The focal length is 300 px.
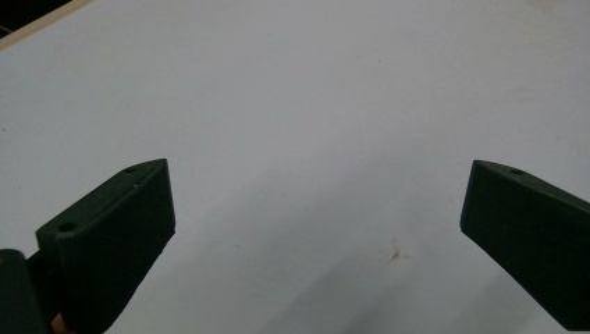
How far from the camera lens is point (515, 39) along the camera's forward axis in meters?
0.188

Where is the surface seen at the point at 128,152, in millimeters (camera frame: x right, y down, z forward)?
(-111, -10, 201)

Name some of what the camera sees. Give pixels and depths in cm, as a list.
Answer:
- small brown stain [395,253]: 13.6 cm

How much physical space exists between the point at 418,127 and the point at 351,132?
0.037 meters

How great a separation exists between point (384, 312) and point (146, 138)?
17.8 cm

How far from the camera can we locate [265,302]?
0.136 metres

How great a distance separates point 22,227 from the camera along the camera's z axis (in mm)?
187

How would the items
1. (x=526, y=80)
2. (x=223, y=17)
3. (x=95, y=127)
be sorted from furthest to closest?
1. (x=223, y=17)
2. (x=95, y=127)
3. (x=526, y=80)

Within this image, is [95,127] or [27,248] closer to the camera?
[27,248]

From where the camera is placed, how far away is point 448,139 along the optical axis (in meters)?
0.161

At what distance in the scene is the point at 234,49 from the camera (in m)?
0.236

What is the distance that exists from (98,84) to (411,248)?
0.266 m

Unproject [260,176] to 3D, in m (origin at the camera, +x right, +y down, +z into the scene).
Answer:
(-0.019, 0.005, 0.171)

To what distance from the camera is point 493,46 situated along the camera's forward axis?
189 mm

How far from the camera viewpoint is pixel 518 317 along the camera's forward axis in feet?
0.381

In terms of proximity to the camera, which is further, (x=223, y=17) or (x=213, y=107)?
(x=223, y=17)

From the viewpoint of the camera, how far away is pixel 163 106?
217mm

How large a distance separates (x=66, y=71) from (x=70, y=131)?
8.3 centimetres
